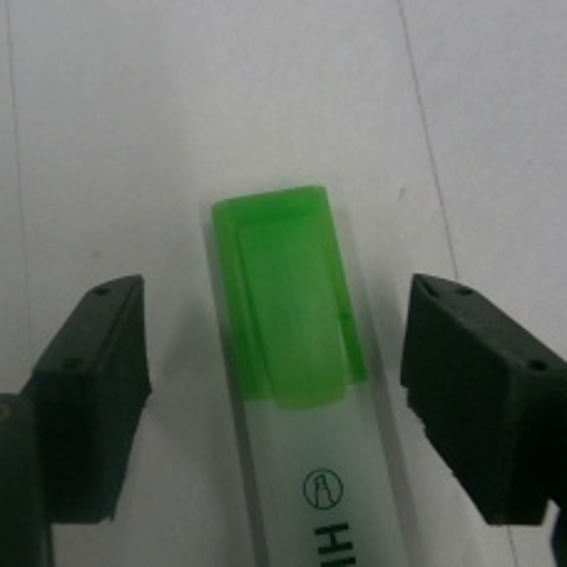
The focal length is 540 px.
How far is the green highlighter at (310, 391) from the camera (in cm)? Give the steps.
Real size ≈ 2.3 cm
Edge pixels: (243, 405), (367, 380)
Size in pixels = sqrt((367 - 243)^2 + (405 - 380)^2) = 126 px
Distance from the camera = focal length * real size / size in pixels = 540 * 2.3 / 126 = 9.9 cm
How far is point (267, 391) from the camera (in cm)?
9.8
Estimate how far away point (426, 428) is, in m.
0.09
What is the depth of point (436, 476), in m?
0.11
